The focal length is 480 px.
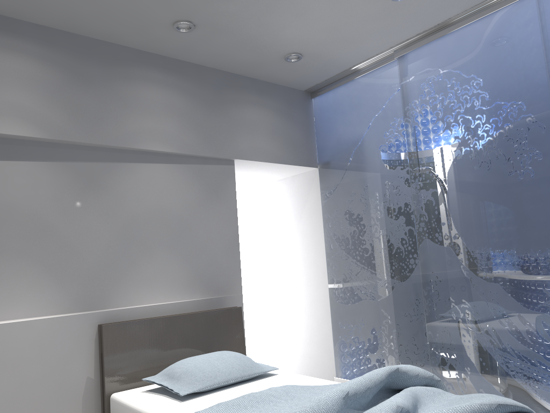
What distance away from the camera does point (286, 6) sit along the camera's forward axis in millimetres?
3062

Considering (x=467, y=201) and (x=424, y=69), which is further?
(x=424, y=69)

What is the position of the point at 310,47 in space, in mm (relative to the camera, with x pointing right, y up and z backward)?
(275, 1226, -3666)

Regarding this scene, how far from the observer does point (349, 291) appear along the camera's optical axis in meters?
4.18

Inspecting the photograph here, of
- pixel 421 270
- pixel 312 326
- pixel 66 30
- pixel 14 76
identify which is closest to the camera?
pixel 14 76

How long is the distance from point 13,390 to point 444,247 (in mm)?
2869

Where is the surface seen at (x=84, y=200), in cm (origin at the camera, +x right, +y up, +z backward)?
(-127, 4, -316)

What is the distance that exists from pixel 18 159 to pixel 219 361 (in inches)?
68.9

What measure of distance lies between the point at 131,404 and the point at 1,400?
0.69m

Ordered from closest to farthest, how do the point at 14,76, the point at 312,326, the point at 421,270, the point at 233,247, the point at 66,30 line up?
the point at 14,76 < the point at 66,30 < the point at 421,270 < the point at 233,247 < the point at 312,326

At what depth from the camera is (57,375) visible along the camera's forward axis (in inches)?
109

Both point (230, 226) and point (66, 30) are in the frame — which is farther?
point (230, 226)

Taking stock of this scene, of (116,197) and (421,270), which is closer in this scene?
(116,197)

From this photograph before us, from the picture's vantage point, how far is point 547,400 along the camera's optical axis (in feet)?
9.44

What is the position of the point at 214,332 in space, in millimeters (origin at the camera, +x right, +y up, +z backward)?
(-427, -887, -3367)

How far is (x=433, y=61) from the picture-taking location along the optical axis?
3.54 meters

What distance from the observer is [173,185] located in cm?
358

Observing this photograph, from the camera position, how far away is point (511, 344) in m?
3.05

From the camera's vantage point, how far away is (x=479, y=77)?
326cm

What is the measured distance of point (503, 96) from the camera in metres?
3.13

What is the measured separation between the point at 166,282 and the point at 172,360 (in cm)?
57

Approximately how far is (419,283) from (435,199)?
651 mm

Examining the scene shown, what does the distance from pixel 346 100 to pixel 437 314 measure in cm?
198
